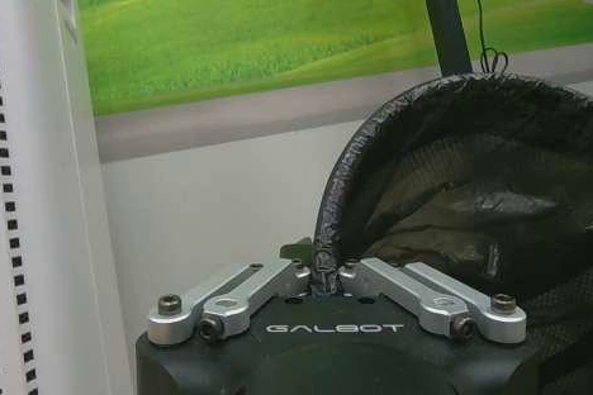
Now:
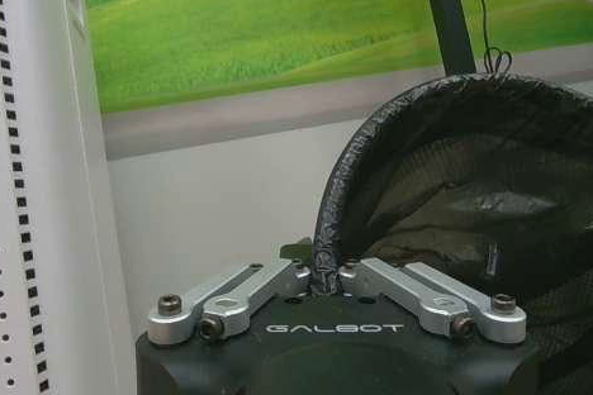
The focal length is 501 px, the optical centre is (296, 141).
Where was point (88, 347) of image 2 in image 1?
[78, 354]
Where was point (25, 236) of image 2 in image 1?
[14, 241]
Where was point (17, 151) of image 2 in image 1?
[5, 155]
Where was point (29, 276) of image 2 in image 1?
[18, 282]
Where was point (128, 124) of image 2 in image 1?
[122, 127]
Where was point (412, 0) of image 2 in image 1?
[408, 1]
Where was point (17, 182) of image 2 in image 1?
[5, 187]
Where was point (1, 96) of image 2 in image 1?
out of view
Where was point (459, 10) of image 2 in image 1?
[455, 11]
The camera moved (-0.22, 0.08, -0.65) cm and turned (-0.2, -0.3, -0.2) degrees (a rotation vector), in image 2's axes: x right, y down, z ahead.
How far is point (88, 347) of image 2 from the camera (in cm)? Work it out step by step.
Match in image 1: (78, 354)
Lens distortion: small
With the camera's turn undone = (78, 354) rotated by (0.2, 0.3, 0.2) degrees = (81, 351)
Parallax in x = 81 - 88 = -7 px, too small to triangulate
Depth ≈ 40.7 cm
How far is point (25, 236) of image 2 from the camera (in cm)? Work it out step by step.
Match in image 1: (14, 241)
Lens distortion: small
With the camera's turn undone = (14, 241) rotated by (0.2, 0.3, 0.2) degrees = (17, 238)
Parallax in x = 17 - 25 = -8 px, too small to triangulate
Depth ≈ 38.9 cm
